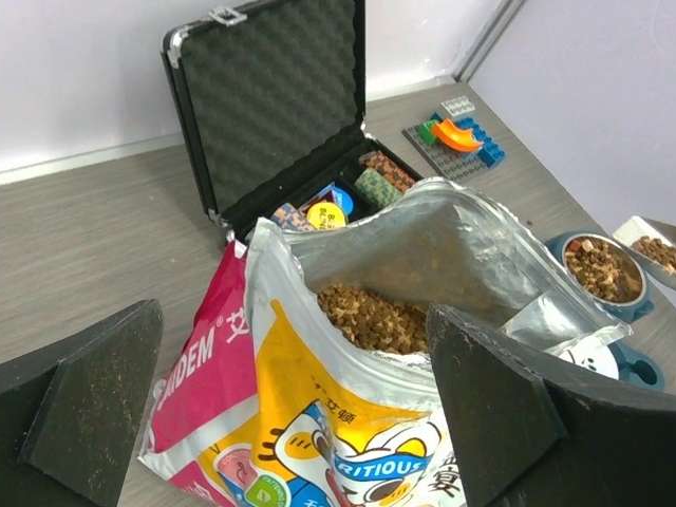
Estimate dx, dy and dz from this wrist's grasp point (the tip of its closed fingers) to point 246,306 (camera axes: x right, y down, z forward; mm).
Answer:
(-35, 11, 101)

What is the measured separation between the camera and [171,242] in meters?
0.522

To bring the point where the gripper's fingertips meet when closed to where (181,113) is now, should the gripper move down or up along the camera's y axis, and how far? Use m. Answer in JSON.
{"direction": "up", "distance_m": 0.154}

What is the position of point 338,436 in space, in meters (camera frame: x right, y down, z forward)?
(0.000, 0.091, 0.226)

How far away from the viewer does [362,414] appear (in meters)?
0.214

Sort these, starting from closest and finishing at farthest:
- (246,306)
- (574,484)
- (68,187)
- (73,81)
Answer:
1. (574,484)
2. (246,306)
3. (73,81)
4. (68,187)

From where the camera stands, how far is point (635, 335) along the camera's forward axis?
712 mm

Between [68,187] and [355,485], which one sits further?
[68,187]

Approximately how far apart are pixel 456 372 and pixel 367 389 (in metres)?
0.085

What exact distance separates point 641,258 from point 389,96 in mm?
481

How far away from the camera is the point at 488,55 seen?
0.918 meters

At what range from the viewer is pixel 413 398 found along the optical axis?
0.206m

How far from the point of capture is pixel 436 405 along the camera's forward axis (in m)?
0.215

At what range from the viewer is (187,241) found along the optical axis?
53.1 centimetres

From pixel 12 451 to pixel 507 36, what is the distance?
3.255 ft

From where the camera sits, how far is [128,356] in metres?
0.116

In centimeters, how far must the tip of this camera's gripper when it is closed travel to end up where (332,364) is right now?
6.5

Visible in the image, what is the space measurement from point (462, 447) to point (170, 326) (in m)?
0.409

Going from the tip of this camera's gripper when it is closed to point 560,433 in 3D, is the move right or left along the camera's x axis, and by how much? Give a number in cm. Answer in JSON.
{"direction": "right", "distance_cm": 5.1}

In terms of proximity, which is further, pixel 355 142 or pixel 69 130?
pixel 355 142

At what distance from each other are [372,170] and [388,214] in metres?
0.374

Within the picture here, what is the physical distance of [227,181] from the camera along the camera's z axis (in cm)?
50.6

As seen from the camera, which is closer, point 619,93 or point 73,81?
point 73,81

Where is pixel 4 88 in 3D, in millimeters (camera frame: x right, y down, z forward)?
(-336, -167, 430)

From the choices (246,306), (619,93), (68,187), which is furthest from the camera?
(619,93)

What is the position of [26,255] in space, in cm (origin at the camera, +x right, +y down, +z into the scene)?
(-32.9, 0.2, 45.4)

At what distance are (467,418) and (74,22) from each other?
1.640ft
